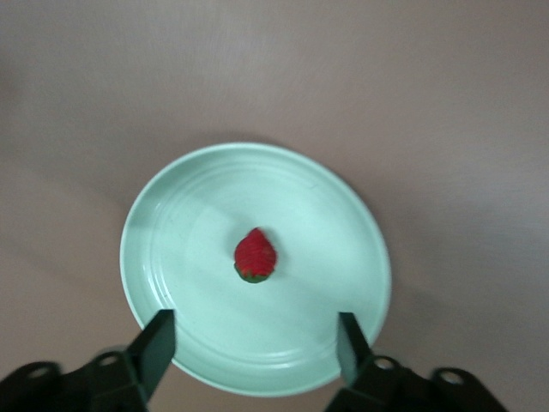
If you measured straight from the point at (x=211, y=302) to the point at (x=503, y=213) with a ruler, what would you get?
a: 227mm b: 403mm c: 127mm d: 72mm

a

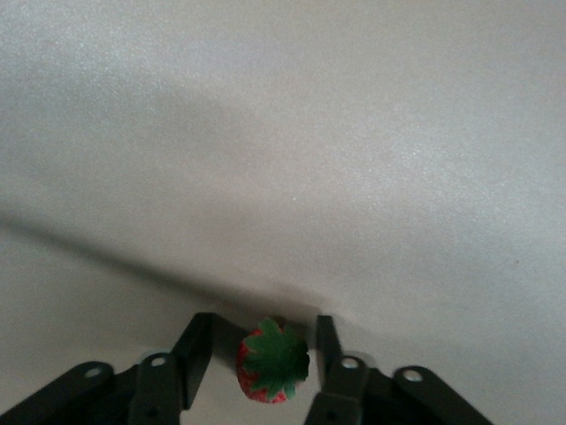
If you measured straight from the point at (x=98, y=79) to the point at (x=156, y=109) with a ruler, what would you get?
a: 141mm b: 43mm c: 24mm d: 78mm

c

